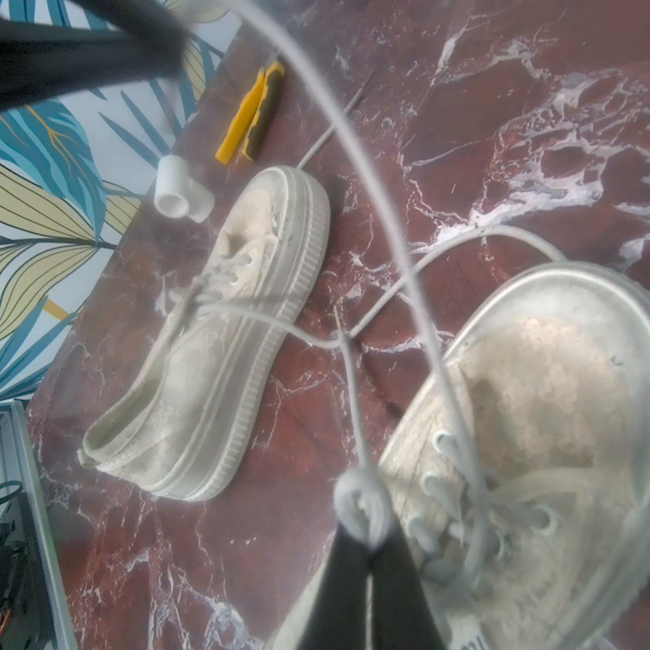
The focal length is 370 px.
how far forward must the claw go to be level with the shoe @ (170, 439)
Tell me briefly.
About 11.2 centimeters.

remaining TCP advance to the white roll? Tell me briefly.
Still 35.0 centimeters.

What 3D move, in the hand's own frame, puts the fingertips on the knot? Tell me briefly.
Head 0.1 centimeters left, 0.6 centimeters up and 0.1 centimeters back.

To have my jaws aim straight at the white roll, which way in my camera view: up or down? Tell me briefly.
Move the hand up.

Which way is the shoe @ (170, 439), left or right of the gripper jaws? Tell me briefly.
Left, that's it.

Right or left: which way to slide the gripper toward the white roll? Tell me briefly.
Left!

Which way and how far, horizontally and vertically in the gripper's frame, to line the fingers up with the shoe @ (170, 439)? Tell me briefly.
Shift 12.5 centimeters left and 7.8 centimeters down.

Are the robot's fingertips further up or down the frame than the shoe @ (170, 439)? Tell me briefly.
The robot's fingertips are further down in the frame.

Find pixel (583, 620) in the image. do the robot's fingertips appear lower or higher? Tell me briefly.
In the image, the robot's fingertips appear higher than pixel (583, 620).

